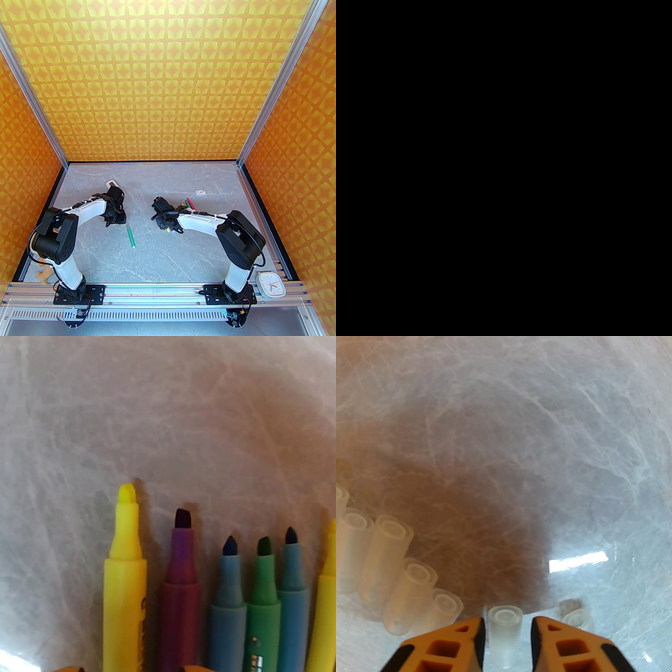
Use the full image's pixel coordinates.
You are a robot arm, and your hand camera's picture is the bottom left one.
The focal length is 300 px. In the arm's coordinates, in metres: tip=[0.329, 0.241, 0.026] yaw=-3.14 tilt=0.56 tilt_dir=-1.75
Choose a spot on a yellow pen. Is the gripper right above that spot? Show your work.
Yellow pen: at (125, 588)
Where the gripper would land: (128, 661)
Offset right in the image ≈ -0.001 m
Offset up in the image ≈ 0.027 m
Image right, in the arm's axes = (cos(yaw), sin(yaw)) = (cos(-3.14), sin(-3.14)) = (-1.000, -0.002)
Image up, in the arm's axes = (-sin(yaw), cos(yaw)) = (0.002, -1.000)
Move = offset right × image right + offset up × image up = -0.001 × (-1.000, -0.002) + 0.027 × (0.002, -1.000) = (0.001, -0.027) m
Target = tip + move = (0.329, 0.241) + (0.001, -0.027) = (0.330, 0.214) m
Distance to move = √(0.001² + (-0.027)²) = 0.027 m
Lined up (within 0.02 m)? 0.027 ≥ 0.02, so no
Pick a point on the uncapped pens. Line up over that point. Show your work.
Uncapped pens: at (264, 610)
Where the gripper would land: (128, 661)
Offset right in the image ≈ 0.052 m
Offset up in the image ≈ 0.015 m
Image right, in the arm's axes = (cos(yaw), sin(yaw)) = (cos(-3.14), sin(-3.14)) = (-1.000, -0.002)
Image up, in the arm's axes = (-sin(yaw), cos(yaw)) = (0.002, -1.000)
Move = offset right × image right + offset up × image up = 0.052 × (-1.000, -0.002) + 0.015 × (0.002, -1.000) = (-0.052, -0.015) m
Target = tip + move = (0.329, 0.241) + (-0.052, -0.015) = (0.277, 0.226) m
Distance to move = √((-0.052)² + (-0.015)²) = 0.054 m
Lined up before moving (within 0.02 m)? 0.054 ≥ 0.02, so no
